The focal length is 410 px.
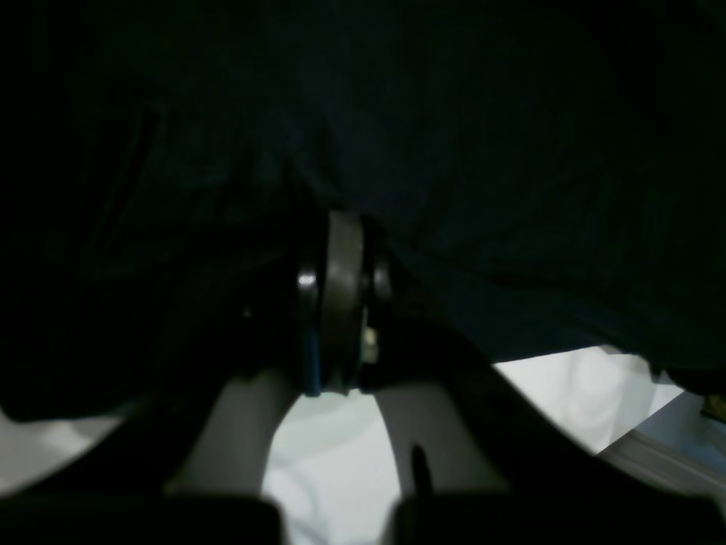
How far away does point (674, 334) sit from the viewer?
13.41 inches

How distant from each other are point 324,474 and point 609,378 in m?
0.268

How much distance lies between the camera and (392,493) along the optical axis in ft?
0.826

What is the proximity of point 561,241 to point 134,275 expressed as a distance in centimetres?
22.5

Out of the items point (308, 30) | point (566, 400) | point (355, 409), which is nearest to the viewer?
point (308, 30)

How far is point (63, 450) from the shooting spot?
0.453ft

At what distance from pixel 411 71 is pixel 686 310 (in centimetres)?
31.8

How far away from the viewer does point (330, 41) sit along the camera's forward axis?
0.162 m

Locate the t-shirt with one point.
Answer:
(447, 113)

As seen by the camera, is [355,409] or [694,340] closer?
[355,409]

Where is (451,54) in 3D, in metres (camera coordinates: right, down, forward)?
(0.039, -0.096, 0.185)

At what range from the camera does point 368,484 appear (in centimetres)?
24.0

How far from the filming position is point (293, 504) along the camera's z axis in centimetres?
21.5

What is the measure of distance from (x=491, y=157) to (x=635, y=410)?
0.331m

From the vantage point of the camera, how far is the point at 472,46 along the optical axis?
0.622ft

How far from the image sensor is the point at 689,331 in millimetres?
347

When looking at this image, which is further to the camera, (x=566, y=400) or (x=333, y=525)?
(x=566, y=400)

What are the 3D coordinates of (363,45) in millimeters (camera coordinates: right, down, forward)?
(0, -93, 170)
